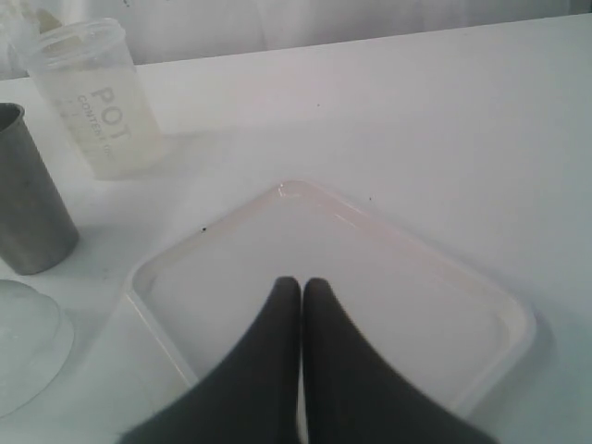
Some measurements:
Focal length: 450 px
In the eye-in-hand camera, the up/down gap between the gripper's aim and the frosted cup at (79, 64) is 1.8 in up.
Pointing the fingers straight at the white tray at (453, 332) calls for a shift of 3.8 in right and 3.9 in down.
The lateral offset of the frosted cup from the gripper fingertips is 7.6 in left.
